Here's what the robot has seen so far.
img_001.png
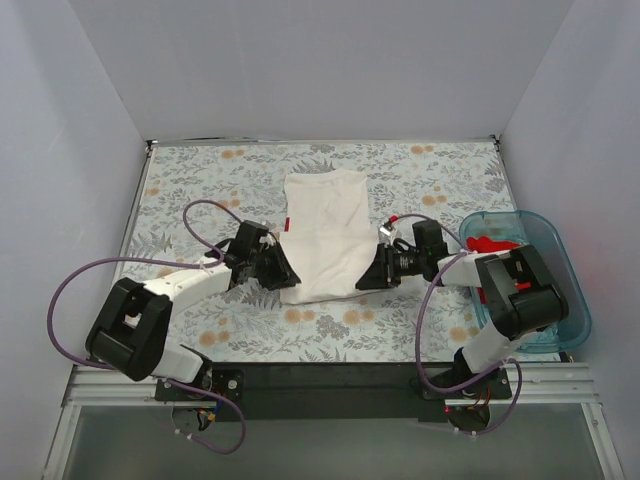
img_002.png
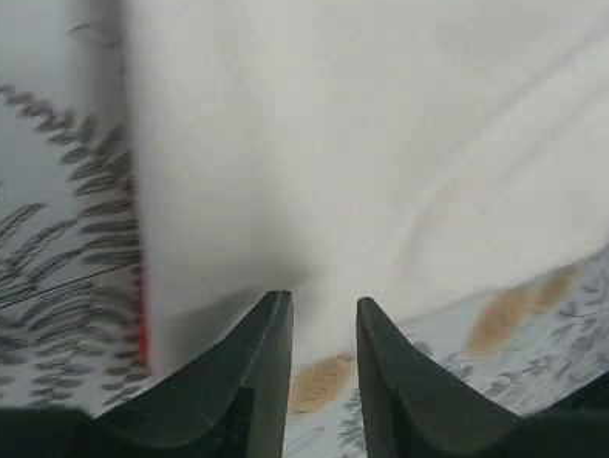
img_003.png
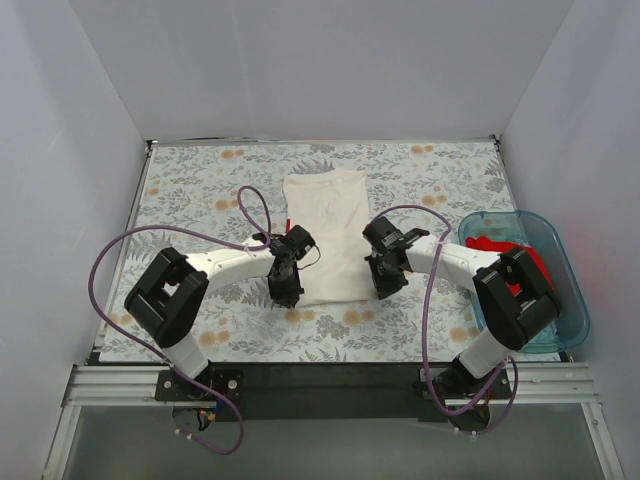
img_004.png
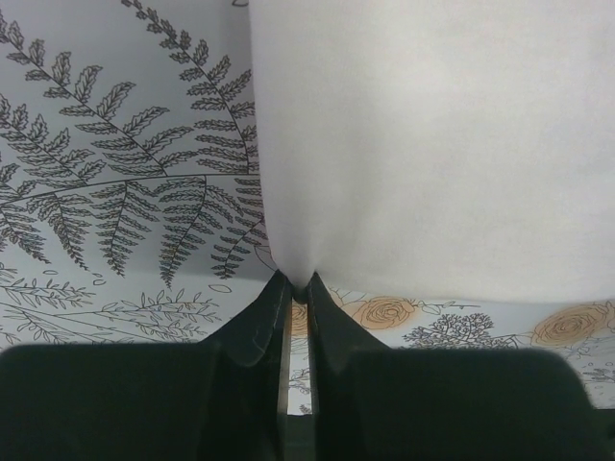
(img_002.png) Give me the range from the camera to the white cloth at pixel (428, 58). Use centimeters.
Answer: The depth is 17.2 cm.
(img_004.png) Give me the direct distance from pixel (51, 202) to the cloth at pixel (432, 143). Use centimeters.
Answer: Roughly 11.7 cm in a straight line.
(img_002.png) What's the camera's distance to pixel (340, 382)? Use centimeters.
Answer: About 23.7 cm.
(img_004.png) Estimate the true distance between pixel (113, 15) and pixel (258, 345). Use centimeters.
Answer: Approximately 8.0 cm.
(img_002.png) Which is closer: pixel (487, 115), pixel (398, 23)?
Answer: Pixel (398, 23) is nearer.
